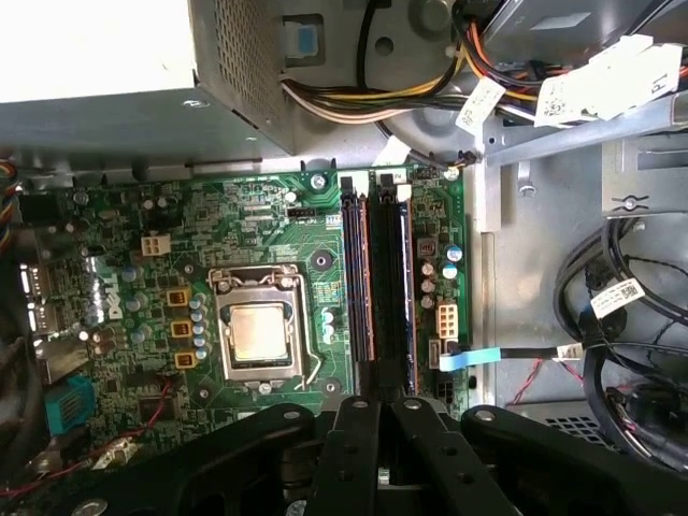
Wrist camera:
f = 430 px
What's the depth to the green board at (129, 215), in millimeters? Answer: That's 236 millimeters.
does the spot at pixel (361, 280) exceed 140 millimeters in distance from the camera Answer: yes
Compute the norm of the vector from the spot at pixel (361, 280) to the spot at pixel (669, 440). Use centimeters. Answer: About 17.4 centimeters, straight-line.
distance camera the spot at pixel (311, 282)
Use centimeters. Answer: Maybe 24.0 centimeters.
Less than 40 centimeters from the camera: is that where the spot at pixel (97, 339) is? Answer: yes
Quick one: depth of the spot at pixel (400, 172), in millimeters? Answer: 230 millimeters or so.
